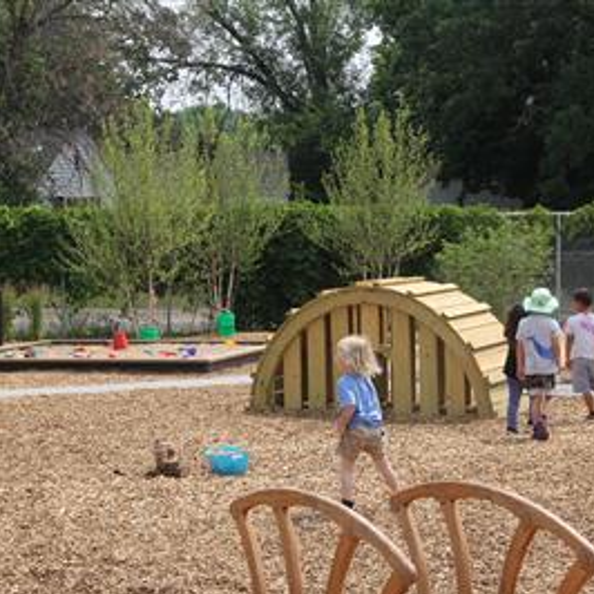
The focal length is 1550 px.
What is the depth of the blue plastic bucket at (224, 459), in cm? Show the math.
Edges: (204, 459), (249, 459)
Physical span ≈ 35.4 cm
Span in pixels = 249 - 204 = 45 px
Distance from the camera = focal length · physical span / span in pixels = 1550 · 35.4 / 45 = 1219.3 cm
